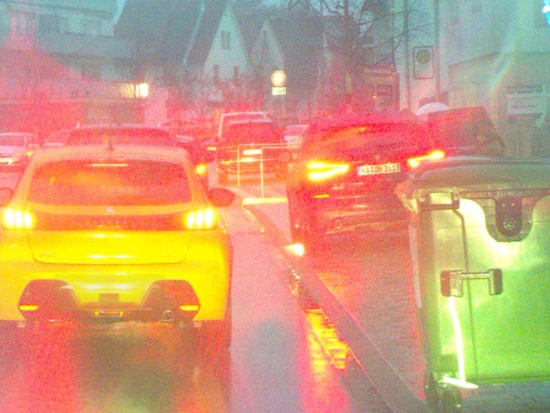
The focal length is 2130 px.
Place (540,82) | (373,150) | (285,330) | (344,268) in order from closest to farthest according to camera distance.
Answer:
(285,330) < (344,268) < (373,150) < (540,82)

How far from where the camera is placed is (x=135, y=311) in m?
14.1

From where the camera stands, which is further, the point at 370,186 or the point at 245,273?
the point at 370,186

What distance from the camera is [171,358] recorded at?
46.2 ft

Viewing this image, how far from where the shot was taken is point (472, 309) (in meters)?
10.7

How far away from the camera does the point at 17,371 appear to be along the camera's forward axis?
14102 millimetres

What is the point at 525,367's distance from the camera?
35.3ft

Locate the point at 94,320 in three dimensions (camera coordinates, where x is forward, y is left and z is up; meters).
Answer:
(14.05, 1.19, -0.74)

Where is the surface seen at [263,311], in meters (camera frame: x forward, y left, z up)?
(14.17, 0.08, -0.70)

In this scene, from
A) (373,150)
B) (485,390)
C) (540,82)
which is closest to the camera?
(485,390)

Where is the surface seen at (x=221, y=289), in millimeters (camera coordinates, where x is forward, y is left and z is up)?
(14185, 354, -549)

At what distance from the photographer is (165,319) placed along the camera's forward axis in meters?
14.1

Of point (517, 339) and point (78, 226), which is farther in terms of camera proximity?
point (78, 226)

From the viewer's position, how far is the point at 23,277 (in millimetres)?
14104

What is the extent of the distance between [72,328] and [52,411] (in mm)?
568

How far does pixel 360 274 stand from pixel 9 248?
28.6 feet

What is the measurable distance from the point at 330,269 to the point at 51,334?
32.2 ft

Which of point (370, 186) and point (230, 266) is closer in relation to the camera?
point (230, 266)

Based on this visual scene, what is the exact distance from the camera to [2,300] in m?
14.1

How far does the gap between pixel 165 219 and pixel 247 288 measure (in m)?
0.73

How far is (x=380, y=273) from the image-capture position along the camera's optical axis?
22.5 meters

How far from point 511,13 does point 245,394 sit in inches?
1185

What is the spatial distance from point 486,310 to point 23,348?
4353 millimetres
